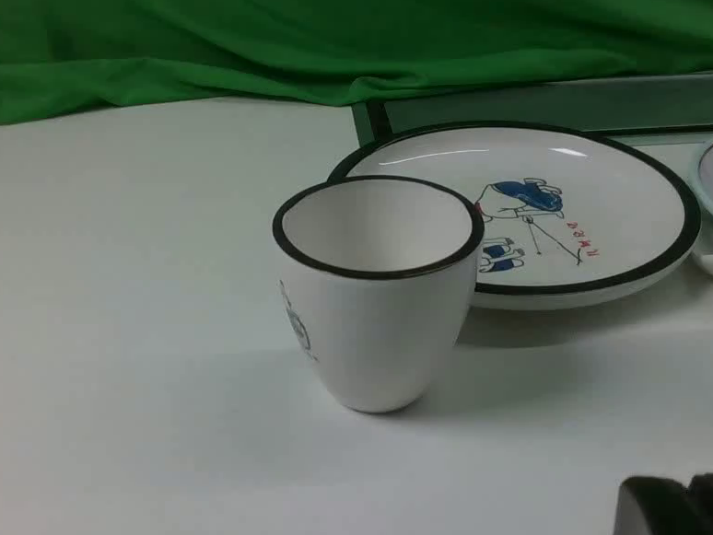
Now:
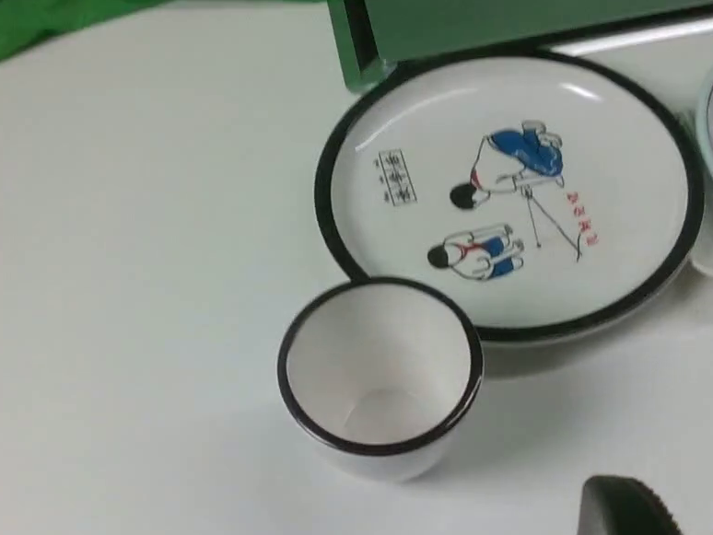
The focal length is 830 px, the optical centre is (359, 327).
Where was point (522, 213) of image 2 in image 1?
[523, 232]
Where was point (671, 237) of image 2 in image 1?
[671, 237]
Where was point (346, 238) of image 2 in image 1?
hidden
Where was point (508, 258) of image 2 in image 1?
[508, 259]
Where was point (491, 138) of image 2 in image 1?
[494, 185]
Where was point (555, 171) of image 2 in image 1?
[556, 208]
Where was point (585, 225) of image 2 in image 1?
[585, 243]
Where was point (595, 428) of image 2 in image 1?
[598, 389]
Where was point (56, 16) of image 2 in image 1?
[107, 89]
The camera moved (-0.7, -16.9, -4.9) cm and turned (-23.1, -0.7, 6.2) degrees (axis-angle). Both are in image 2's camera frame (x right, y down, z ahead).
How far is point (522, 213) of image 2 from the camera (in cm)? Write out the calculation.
In image 1: (523, 232)
Lens distortion: small
With the camera's turn undone = (523, 232) rotated by (23.1, 0.7, -6.2) degrees = (526, -167)
Disparity in y = -167 - 213 = -380 px
Pixels from centre = -167 - 327 = -494 px
Depth = (focal length * move down - pixels from centre * move ahead) / disparity = (830 * (-16.9) - (-494) * (-4.9)) / (-380) = (-14027 - 2420.6) / (-380) = -16447.6 / (-380) = 43.3 cm
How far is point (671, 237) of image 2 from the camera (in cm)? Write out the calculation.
In image 1: (671, 237)
Lens distortion: small
With the camera's turn undone = (671, 237) rotated by (23.1, 0.7, -6.2) degrees = (697, -182)
Disparity in y = -182 - 237 = -419 px
Pixels from centre = -182 - 327 = -509 px
Depth = (focal length * move down - pixels from centre * move ahead) / disparity = (830 * (-16.9) - (-509) * (-4.9)) / (-419) = (-14027 - 2494.1) / (-419) = -16521.1 / (-419) = 39.4 cm
